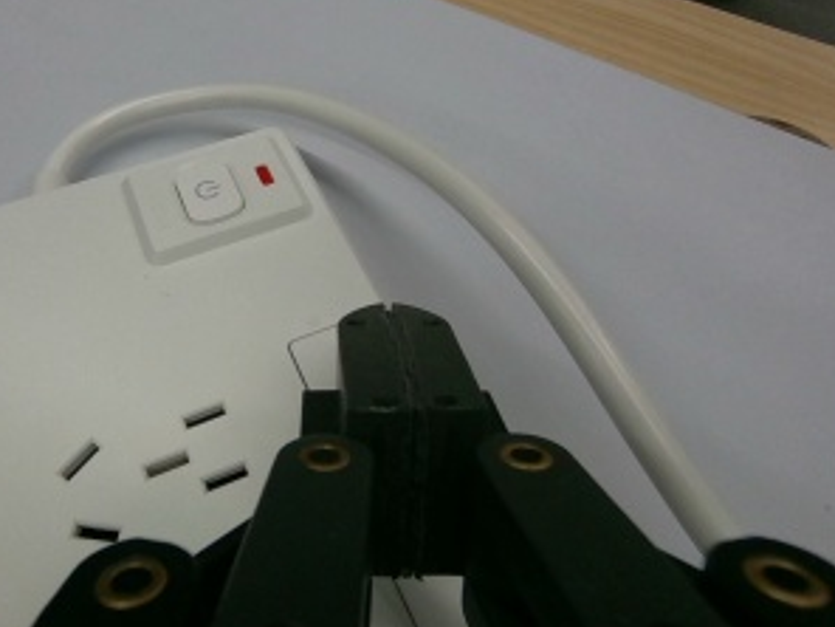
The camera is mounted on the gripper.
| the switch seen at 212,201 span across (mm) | 12 |
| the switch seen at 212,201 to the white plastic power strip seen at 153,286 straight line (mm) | 24 |
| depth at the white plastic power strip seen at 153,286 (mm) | 129 |
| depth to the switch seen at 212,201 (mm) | 138 |
